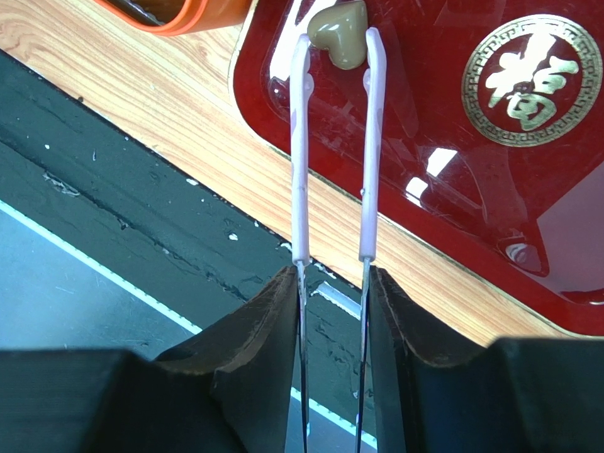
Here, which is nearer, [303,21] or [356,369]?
[303,21]

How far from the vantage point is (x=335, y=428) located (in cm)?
33.8

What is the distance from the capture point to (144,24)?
15.7 cm

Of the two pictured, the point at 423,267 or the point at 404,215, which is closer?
the point at 404,215

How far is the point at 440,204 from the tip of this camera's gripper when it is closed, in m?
0.093

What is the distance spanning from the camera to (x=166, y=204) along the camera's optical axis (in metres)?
0.275

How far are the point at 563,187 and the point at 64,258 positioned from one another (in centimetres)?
35.2

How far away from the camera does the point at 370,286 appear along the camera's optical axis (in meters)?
0.115

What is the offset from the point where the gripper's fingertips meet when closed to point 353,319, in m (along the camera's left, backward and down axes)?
(-0.025, -0.123, 0.046)

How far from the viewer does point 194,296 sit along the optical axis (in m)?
0.308

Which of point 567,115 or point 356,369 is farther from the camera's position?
point 356,369

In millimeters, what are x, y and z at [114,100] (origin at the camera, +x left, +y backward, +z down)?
(112, -250, -76)

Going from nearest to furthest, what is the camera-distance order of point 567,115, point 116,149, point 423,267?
point 567,115 < point 423,267 < point 116,149

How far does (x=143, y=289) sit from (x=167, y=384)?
30.4 cm

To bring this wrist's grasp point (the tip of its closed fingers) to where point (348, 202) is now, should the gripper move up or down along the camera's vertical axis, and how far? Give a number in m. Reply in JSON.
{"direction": "up", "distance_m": 0.030}

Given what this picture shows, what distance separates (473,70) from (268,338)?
15.5 centimetres

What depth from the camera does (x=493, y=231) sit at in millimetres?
208

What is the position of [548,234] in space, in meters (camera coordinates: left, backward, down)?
(-0.127, -0.199, 0.004)

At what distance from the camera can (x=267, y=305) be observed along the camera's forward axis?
101 mm

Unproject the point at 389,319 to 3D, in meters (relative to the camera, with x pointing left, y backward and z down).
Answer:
(-0.019, -0.088, 0.020)

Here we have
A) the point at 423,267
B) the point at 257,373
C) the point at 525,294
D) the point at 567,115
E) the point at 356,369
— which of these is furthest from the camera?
the point at 356,369

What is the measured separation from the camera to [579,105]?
0.166 meters

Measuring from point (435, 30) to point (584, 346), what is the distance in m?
0.173

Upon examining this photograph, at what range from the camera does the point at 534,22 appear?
0.158 m

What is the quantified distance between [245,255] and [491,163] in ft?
0.532

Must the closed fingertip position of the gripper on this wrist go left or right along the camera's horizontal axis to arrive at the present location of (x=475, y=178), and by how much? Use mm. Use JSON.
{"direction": "right", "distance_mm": 77}

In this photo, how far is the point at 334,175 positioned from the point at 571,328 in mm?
148
